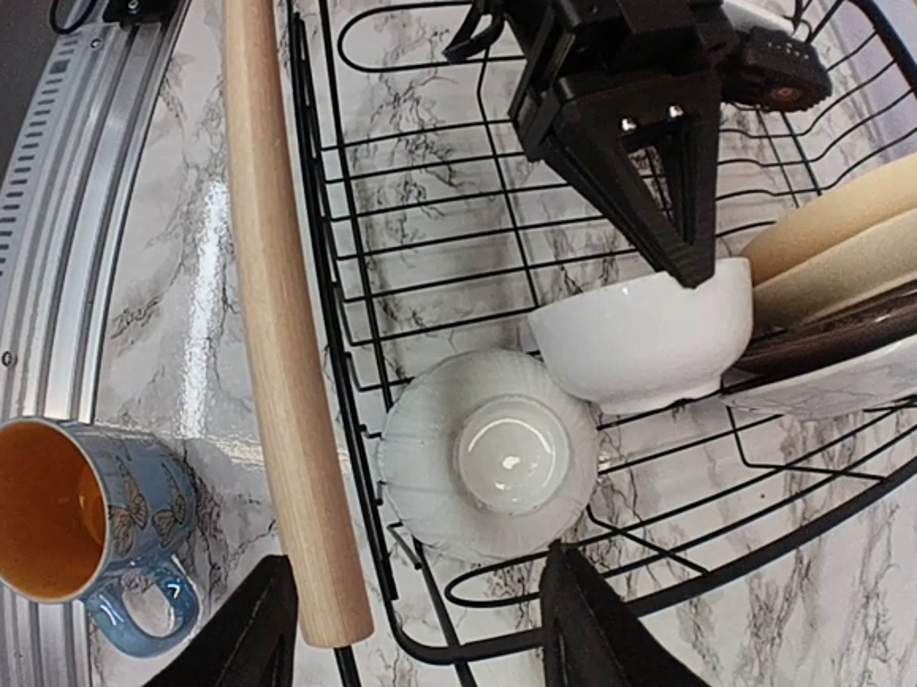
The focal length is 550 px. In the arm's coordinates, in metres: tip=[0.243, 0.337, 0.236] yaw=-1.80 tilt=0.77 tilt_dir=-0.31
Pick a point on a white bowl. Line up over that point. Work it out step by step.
White bowl: pixel (639, 345)
Going straight down, the gripper lands at: (383, 502)
Gap right in the image ≈ 0.094 m
Gap up in the image ≈ 0.064 m
Image right, in the arm's axes = (cos(yaw), sin(yaw)) = (cos(-1.80), sin(-1.80)) = (-0.227, -0.974)
Image up, in the arm's axes = (-sin(yaw), cos(yaw)) = (0.974, -0.227)
Move = gap right * image right + gap up * image up = 0.094 * (-0.227, -0.974) + 0.064 * (0.974, -0.227) = (0.041, -0.106) m
Target = tip + move = (0.243, 0.337) + (0.041, -0.106) = (0.284, 0.231) m
Length of the move = sqrt(0.041^2 + (-0.106)^2) = 0.114 m
Lined up before moving (within 0.02 m)? 0.114 >= 0.02, so no
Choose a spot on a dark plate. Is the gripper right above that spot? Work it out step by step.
Dark plate: pixel (811, 353)
Going straight down, the gripper lands at: (383, 502)
Gap right in the image ≈ 0.184 m
Gap up in the image ≈ 0.057 m
Image right, in the arm's axes = (cos(yaw), sin(yaw)) = (cos(-1.80), sin(-1.80)) = (-0.227, -0.974)
Image up, in the arm's axes = (-sin(yaw), cos(yaw)) = (0.974, -0.227)
Move = gap right * image right + gap up * image up = 0.184 * (-0.227, -0.974) + 0.057 * (0.974, -0.227) = (0.014, -0.192) m
Target = tip + move = (0.243, 0.337) + (0.014, -0.192) = (0.257, 0.145) m
Length of the move = sqrt(0.014^2 + (-0.192)^2) = 0.193 m
Lined up (within 0.02 m)? 0.193 >= 0.02, so no
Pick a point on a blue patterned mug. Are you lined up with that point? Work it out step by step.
Blue patterned mug: pixel (79, 505)
Going straight down, the gripper lands at: (383, 502)
Gap right in the image ≈ -0.189 m
Gap up in the image ≈ -0.015 m
Image right, in the arm's axes = (cos(yaw), sin(yaw)) = (cos(-1.80), sin(-1.80)) = (-0.227, -0.974)
Image up, in the arm's axes = (-sin(yaw), cos(yaw)) = (0.974, -0.227)
Move = gap right * image right + gap up * image up = -0.189 * (-0.227, -0.974) + (-0.015) * (0.974, -0.227) = (0.028, 0.187) m
Target = tip + move = (0.243, 0.337) + (0.028, 0.187) = (0.271, 0.524) m
Length of the move = sqrt(0.028^2 + 0.187^2) = 0.189 m
Lined up (within 0.02 m)? 0.189 >= 0.02, so no
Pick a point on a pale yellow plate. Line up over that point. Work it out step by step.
Pale yellow plate: pixel (868, 211)
Going straight down, the gripper lands at: (383, 502)
Gap right in the image ≈ 0.210 m
Gap up in the image ≈ 0.114 m
Image right, in the arm's axes = (cos(yaw), sin(yaw)) = (cos(-1.80), sin(-1.80)) = (-0.227, -0.974)
Image up, in the arm's axes = (-sin(yaw), cos(yaw)) = (0.974, -0.227)
Move = gap right * image right + gap up * image up = 0.210 * (-0.227, -0.974) + 0.114 * (0.974, -0.227) = (0.063, -0.230) m
Target = tip + move = (0.243, 0.337) + (0.063, -0.230) = (0.306, 0.107) m
Length of the move = sqrt(0.063^2 + (-0.230)^2) = 0.238 m
Lined up before moving (within 0.02 m)? 0.238 >= 0.02, so no
